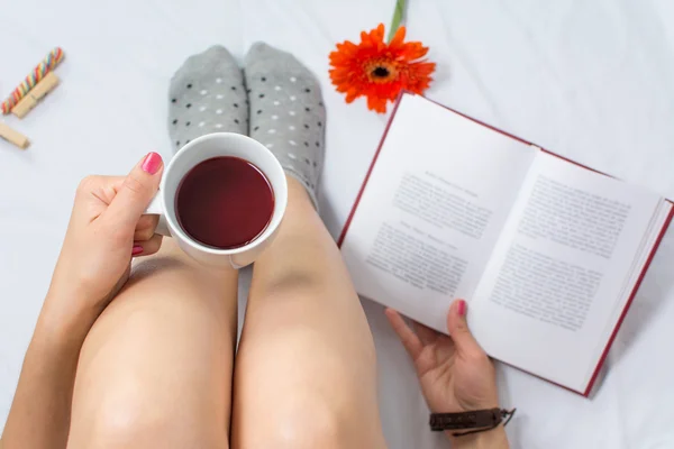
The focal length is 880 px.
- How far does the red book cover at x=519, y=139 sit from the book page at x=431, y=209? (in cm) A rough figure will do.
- 10 cm
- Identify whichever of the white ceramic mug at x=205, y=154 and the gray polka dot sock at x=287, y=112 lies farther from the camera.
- the gray polka dot sock
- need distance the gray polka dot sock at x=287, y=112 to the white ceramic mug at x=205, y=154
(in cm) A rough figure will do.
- 27 cm
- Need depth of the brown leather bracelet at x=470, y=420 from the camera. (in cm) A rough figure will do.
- 79 cm
